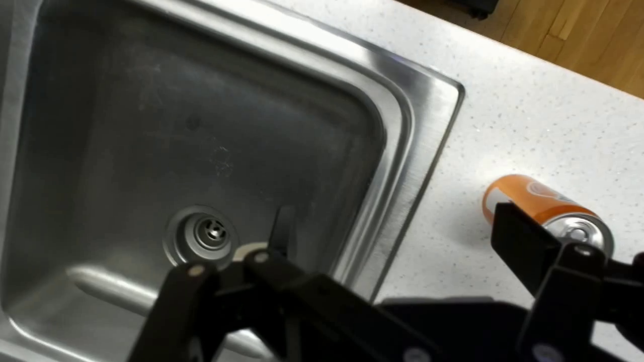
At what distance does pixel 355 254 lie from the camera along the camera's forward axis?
0.372 meters

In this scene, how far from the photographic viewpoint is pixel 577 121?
34.8 cm

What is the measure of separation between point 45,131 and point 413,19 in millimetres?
403

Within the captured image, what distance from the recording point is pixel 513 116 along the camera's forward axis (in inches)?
13.80

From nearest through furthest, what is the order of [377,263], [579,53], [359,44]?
1. [359,44]
2. [377,263]
3. [579,53]

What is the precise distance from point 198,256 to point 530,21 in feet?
3.634

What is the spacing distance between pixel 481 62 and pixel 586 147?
0.131 meters

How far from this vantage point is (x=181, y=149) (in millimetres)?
496

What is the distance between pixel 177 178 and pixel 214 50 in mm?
179

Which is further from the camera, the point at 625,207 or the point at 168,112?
the point at 168,112

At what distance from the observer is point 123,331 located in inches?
20.30

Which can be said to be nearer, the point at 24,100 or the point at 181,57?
the point at 24,100

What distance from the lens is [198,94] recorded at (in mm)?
475

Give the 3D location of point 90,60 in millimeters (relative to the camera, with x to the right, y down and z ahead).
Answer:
(-275, -143, 434)

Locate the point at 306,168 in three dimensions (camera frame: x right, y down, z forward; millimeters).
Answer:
(-25, -18, 489)

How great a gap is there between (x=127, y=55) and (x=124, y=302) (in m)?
0.349

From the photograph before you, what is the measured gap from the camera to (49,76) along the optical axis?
1.254ft

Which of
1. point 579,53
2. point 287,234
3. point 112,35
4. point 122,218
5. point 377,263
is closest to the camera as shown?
point 287,234

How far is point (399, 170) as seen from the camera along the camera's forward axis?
1.145 ft

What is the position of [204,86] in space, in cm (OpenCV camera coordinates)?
(-15.4, -12.3, 47.2)

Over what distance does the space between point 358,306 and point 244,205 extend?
44.2cm

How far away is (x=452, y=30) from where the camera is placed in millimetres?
335

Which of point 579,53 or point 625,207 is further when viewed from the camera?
point 579,53
